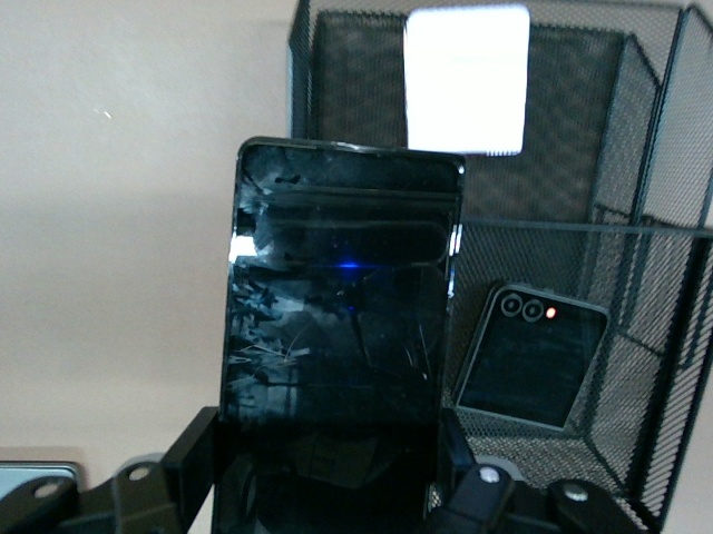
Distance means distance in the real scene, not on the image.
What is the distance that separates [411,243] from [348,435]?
65mm

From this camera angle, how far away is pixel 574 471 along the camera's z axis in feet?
1.05

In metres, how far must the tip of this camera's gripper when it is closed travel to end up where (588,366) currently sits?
0.18

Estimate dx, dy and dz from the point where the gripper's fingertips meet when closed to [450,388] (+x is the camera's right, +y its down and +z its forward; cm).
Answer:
(6.7, 1.4, 10.1)

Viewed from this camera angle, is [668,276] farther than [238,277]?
Yes

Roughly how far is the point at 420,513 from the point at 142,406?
36.3cm

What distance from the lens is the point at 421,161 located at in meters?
0.13

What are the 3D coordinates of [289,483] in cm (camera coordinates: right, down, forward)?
(-2.3, 7.0, 14.0)

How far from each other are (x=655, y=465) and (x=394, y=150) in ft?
0.94

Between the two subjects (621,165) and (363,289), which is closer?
(363,289)

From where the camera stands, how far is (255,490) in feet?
0.46

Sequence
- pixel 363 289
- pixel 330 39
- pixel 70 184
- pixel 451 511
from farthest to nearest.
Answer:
pixel 70 184, pixel 330 39, pixel 363 289, pixel 451 511

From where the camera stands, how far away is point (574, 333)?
0.25m

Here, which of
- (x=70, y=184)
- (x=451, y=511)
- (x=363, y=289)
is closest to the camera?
(x=451, y=511)

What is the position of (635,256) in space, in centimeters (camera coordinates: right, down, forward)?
(19.9, -0.9, 30.7)

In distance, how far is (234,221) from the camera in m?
0.13

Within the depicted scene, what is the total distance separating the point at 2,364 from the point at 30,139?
0.21 metres

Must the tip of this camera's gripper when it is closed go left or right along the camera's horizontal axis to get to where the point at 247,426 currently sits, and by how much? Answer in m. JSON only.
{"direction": "left", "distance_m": 0.025}

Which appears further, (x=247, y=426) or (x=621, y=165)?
(x=621, y=165)

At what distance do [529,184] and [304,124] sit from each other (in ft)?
0.66

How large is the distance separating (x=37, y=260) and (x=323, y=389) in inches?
14.38

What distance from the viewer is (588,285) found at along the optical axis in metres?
0.38

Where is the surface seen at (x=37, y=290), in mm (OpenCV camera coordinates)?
(-289, 20, 383)

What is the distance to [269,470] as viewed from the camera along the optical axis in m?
0.14

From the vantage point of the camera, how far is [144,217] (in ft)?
1.21

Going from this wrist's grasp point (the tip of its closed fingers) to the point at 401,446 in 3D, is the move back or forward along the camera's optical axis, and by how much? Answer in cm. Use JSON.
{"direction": "back", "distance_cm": 2.5}

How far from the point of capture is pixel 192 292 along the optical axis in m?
0.39
